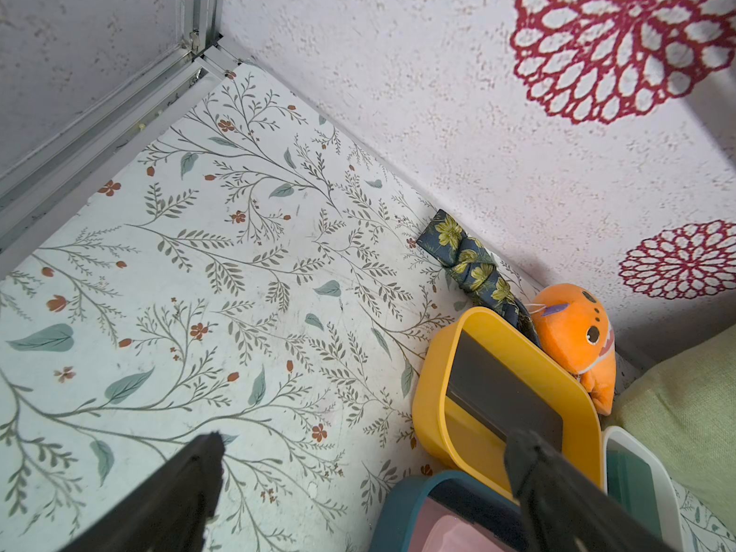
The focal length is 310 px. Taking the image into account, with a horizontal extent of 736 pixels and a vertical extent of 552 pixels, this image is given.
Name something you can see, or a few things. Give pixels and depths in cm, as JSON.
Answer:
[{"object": "yellow tub", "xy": [432, 397], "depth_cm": 30.4}]

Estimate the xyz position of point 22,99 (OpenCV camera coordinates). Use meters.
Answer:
(-0.289, -0.139, 0.267)

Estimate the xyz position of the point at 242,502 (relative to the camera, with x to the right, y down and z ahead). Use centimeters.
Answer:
(-9.7, 16.6, 25.0)

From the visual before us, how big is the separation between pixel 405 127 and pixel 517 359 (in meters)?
0.322

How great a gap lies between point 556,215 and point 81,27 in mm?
576

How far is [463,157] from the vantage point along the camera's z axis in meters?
0.439

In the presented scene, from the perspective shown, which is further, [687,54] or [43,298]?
[687,54]

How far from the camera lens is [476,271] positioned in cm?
40.8

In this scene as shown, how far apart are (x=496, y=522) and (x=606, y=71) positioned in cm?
45.0

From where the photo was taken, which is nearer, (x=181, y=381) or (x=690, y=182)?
(x=181, y=381)

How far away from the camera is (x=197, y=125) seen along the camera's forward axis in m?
0.336

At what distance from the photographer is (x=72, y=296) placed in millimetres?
242

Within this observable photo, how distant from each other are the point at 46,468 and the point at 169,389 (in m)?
0.075

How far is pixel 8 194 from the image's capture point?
0.890ft

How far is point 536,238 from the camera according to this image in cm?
50.0

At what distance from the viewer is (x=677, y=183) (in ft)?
1.247

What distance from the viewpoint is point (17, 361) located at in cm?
21.7

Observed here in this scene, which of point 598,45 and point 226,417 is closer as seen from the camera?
point 226,417
